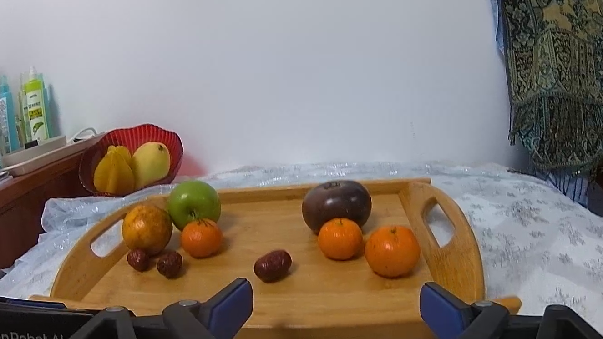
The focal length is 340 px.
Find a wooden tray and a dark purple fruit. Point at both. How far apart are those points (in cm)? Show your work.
Wooden tray: at (327, 306), depth: about 23.2 cm
Dark purple fruit: at (342, 199), depth: about 31.0 cm
Difference in the image plane: about 7.7 cm
Depth difference = 31.0 - 23.2 = 7.8 cm
Total distance = sqrt(difference in the image plane^2 + depth difference^2) = sqrt(7.7^2 + 7.8^2) = 11.0 cm
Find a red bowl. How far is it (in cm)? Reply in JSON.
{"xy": [135, 137], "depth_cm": 64.7}
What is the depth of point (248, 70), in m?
0.667
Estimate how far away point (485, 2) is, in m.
0.616
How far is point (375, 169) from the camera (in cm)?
59.1
